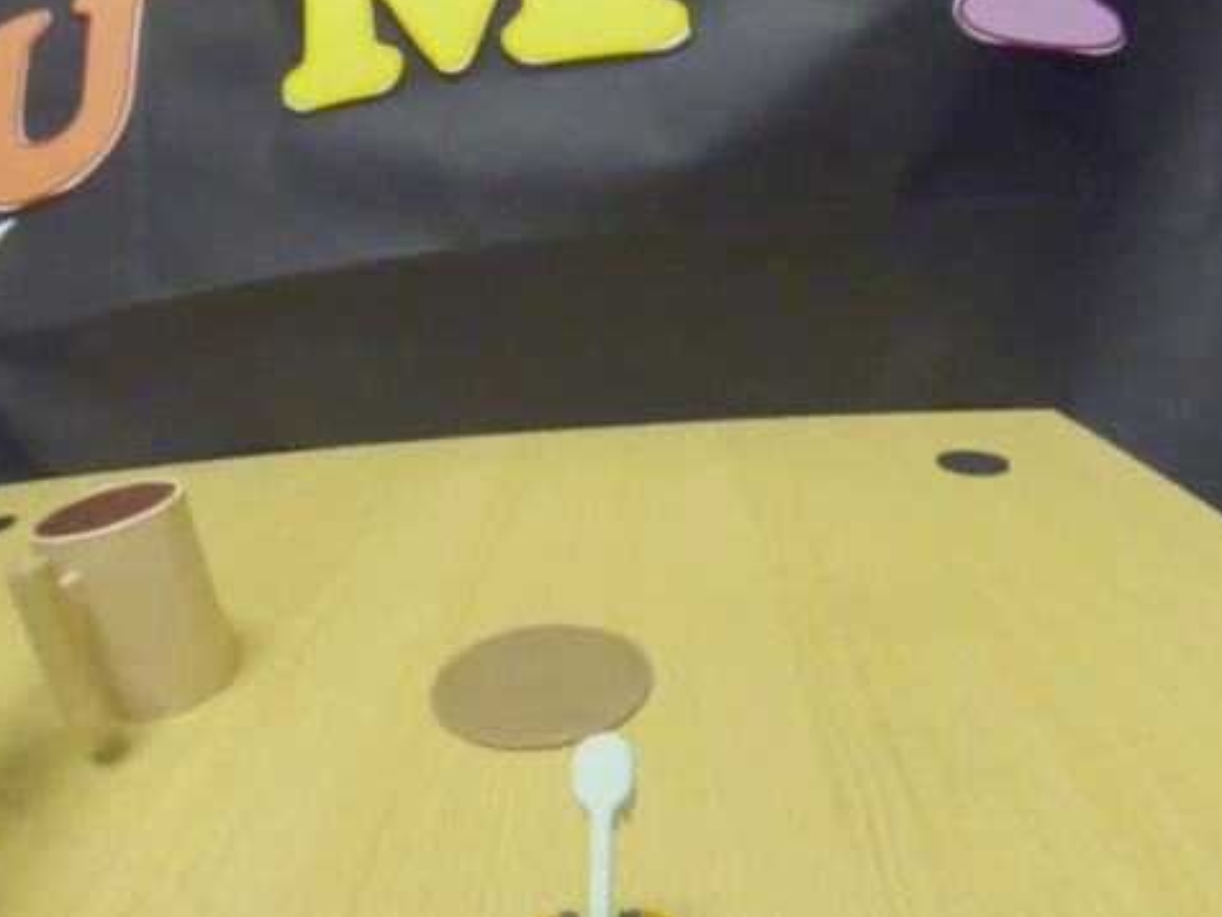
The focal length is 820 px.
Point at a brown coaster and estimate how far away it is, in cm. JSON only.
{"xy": [540, 687], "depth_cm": 33.3}
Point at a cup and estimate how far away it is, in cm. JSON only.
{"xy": [129, 635], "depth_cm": 30.7}
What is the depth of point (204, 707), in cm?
33.2
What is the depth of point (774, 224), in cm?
58.6
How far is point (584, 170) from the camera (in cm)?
57.8
